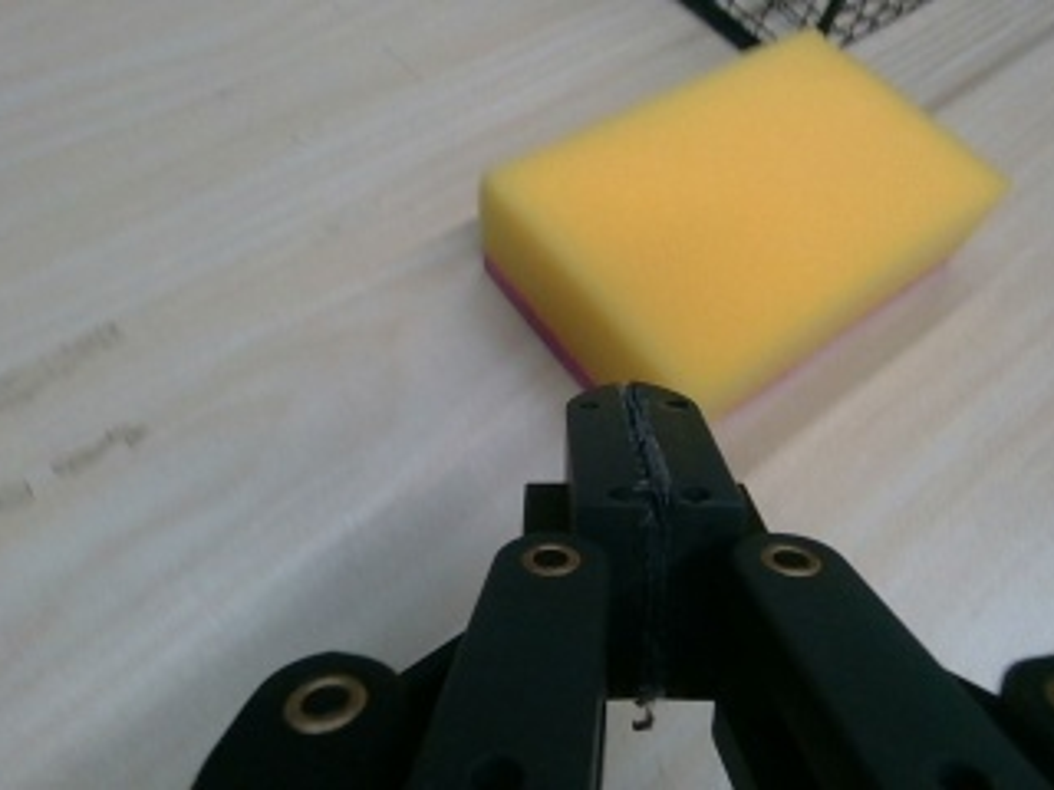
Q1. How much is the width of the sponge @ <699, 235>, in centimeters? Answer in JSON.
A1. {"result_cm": 6.9}

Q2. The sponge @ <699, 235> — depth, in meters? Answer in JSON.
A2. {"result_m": 0.152}

